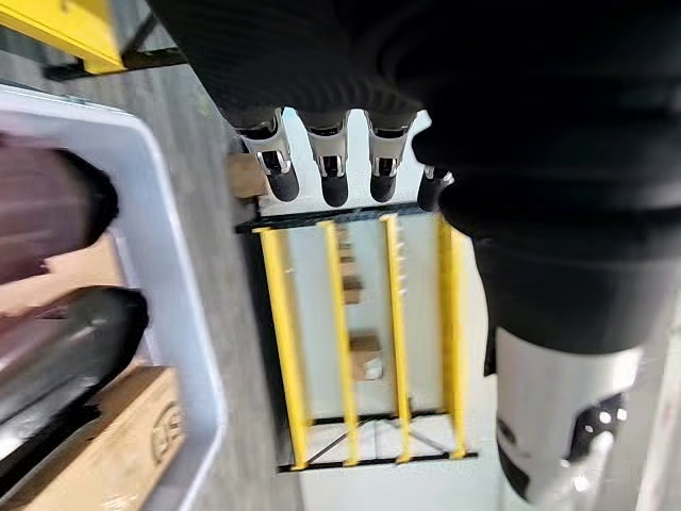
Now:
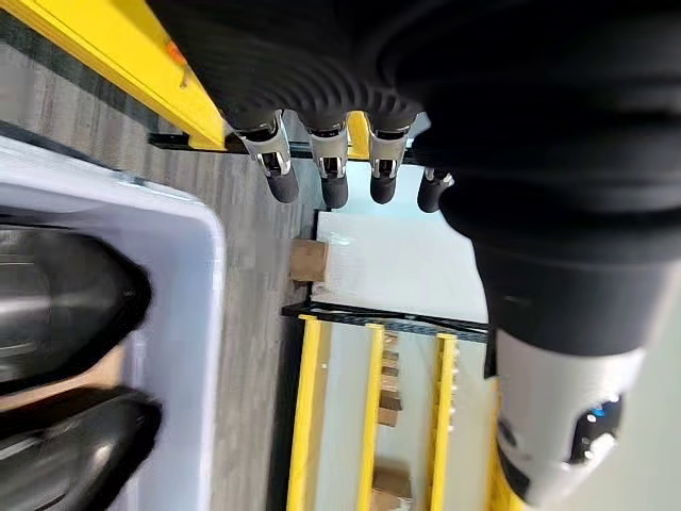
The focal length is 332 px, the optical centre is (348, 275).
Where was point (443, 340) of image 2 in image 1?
[386, 221]
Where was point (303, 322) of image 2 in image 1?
[258, 235]
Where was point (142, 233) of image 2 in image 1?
[92, 156]
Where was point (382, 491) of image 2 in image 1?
[358, 351]
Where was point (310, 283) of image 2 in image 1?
[255, 198]
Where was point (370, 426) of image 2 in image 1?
[339, 307]
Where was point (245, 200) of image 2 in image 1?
[161, 121]
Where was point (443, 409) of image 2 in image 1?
[393, 276]
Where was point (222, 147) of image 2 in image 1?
[121, 66]
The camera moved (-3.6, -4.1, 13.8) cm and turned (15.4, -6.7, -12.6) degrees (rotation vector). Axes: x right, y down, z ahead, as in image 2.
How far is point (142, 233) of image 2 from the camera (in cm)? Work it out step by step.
Match in image 1: (92, 156)
Lens distortion: small
Without the rotation = (92, 156) rotated by (-15.4, 6.7, 12.6) degrees = (182, 213)
Shift in x = 182 - 142 = 40 px
Pixels from centre = 182 - 348 = -166 px
Depth = (focal length * move right - pixels from centre * move ahead) / shift = (332 * (-3.6) - (-166) * 13.8) / 40 = (-1195.2 - (-2290.8)) / 40 = 1095.6 / 40 = 27.4 cm
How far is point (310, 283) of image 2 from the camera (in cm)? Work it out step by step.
Match in image 1: (255, 198)
Lens distortion: small
Without the rotation = (255, 198) rotated by (-15.4, 6.7, 12.6) degrees = (306, 275)
Shift in y = 275 - 283 = -8 px, too small to triangulate
Depth: about 168.1 cm
